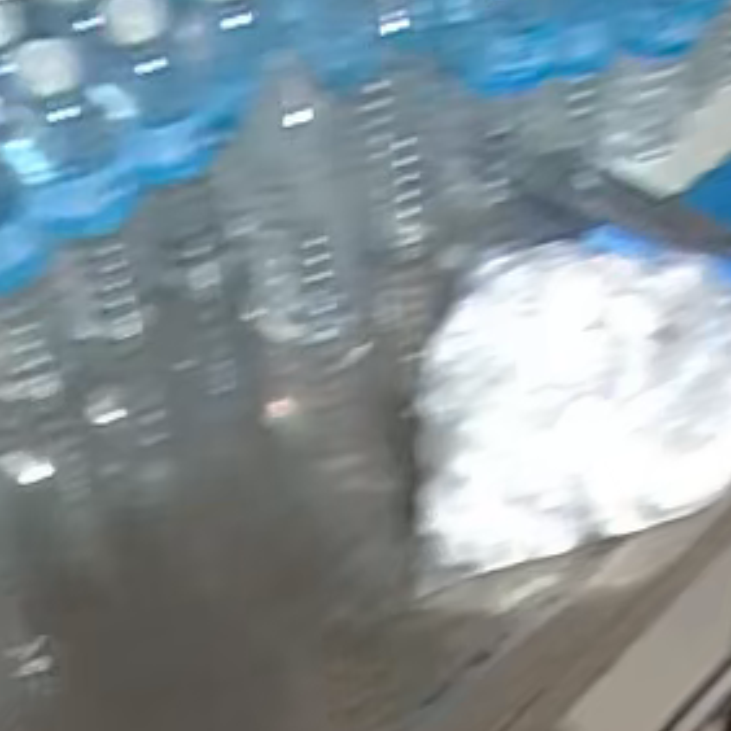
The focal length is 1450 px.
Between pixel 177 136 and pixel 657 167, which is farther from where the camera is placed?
pixel 657 167

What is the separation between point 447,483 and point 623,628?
0.111 meters

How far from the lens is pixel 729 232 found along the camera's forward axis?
104.4 cm

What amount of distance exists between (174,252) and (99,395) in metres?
0.090

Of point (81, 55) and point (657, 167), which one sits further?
point (657, 167)

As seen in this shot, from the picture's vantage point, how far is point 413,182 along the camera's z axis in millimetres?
876

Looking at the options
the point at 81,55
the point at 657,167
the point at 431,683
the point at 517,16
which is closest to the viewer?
the point at 431,683

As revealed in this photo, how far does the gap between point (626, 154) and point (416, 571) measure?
0.407 m

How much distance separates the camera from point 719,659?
1014 mm

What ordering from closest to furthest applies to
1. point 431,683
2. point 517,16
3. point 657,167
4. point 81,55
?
point 431,683
point 81,55
point 517,16
point 657,167

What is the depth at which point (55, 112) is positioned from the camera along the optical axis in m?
0.762

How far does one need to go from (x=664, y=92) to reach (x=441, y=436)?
0.427 m

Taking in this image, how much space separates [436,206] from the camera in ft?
2.923

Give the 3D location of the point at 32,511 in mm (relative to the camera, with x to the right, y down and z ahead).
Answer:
(-178, 80, 801)

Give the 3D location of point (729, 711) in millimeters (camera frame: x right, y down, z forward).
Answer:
(253, 240, 974)

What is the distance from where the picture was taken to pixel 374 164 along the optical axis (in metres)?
0.863

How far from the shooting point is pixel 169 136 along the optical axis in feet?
2.647

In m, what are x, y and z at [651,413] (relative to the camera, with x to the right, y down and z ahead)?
(0.139, 0.023, 0.700)

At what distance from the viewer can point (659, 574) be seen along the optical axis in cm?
70.7

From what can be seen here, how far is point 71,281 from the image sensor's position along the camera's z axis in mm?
792

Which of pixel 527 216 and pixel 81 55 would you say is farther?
pixel 527 216

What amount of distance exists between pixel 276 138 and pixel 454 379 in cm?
18.7

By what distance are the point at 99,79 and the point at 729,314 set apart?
0.341 meters
